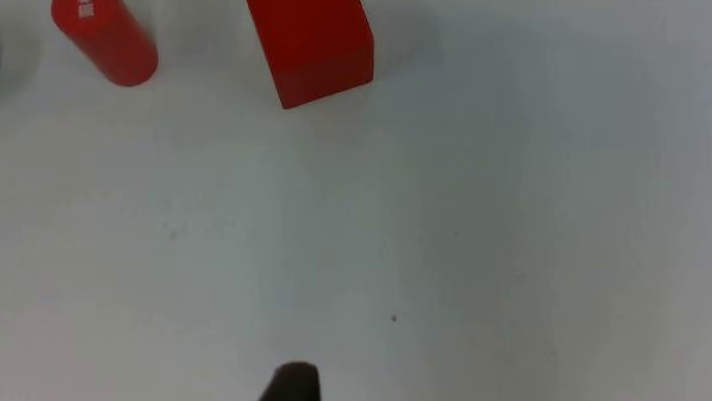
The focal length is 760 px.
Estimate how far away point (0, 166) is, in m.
0.378
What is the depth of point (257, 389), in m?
0.348
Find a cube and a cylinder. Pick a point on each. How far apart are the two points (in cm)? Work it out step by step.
Cube: at (308, 29), depth ≈ 33.6 cm
Cylinder: at (103, 30), depth ≈ 33.2 cm
Gap across the image ≈ 8.8 cm
Depth gap = 33.6 − 33.2 = 0.4 cm
Distance = √(gap across the image² + depth gap²) = √(8.8² + 0.4²) = 8.8 cm
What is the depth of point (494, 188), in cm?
36.9
